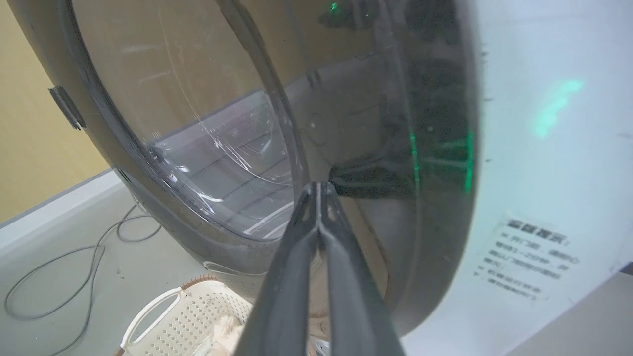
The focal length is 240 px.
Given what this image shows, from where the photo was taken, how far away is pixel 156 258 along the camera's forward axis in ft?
2.18

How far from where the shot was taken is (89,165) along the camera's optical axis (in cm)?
86.5

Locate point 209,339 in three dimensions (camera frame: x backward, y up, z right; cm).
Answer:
(-47.1, -32.4, -21.2)

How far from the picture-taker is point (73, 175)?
832 mm

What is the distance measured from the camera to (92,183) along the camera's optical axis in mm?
891

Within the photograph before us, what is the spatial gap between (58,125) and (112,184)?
277 mm

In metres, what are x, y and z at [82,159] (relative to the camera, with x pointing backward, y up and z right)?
(-0.843, 0.064, -0.846)

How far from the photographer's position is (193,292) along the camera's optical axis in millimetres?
431

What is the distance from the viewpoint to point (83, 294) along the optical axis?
589 mm

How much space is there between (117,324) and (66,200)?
0.60m

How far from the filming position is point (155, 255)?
671mm

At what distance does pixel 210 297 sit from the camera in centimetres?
43.9

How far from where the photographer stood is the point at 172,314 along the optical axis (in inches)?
17.10

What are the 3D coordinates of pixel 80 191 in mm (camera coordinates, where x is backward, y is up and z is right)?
(-866, -54, -877)

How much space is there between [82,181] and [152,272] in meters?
0.55

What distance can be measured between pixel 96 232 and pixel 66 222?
16.5 cm
